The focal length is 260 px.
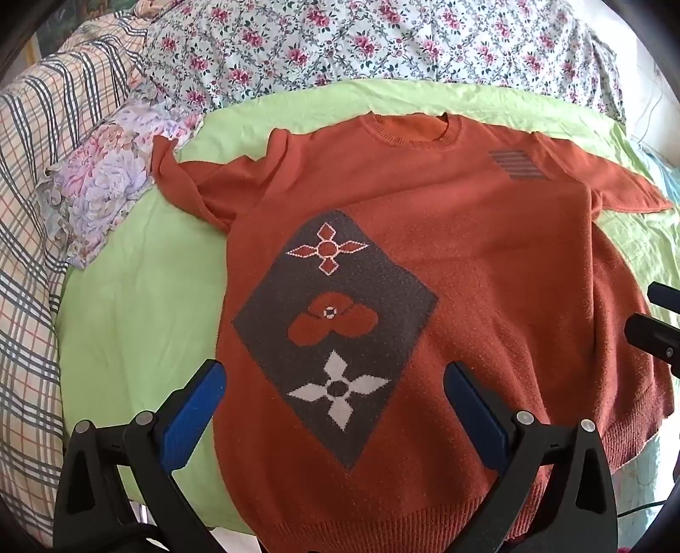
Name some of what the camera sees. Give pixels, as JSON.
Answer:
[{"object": "plaid blanket", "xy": [30, 213]}, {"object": "pastel flowered cloth", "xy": [102, 187]}, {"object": "floral quilt", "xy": [340, 47]}]

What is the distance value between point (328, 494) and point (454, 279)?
0.670 ft

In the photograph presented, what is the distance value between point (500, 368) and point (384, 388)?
9.1 centimetres

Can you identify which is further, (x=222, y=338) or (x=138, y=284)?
(x=138, y=284)

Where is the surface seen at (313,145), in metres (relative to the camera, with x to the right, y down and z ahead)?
(-0.036, -0.227, 0.380)

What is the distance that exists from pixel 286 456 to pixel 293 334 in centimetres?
9.9

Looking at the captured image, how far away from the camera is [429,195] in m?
0.282

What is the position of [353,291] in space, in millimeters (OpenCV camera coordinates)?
(16, 5, 227)

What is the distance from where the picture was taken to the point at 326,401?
0.584 feet

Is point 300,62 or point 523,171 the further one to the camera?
point 300,62

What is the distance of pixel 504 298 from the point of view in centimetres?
20.2

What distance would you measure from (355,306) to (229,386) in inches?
4.97

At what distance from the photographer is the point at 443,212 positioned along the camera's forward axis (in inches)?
10.58

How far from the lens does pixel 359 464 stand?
0.148m

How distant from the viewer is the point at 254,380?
194mm

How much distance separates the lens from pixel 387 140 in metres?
0.360

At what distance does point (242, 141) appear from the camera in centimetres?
43.3

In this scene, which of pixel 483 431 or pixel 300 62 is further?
pixel 300 62
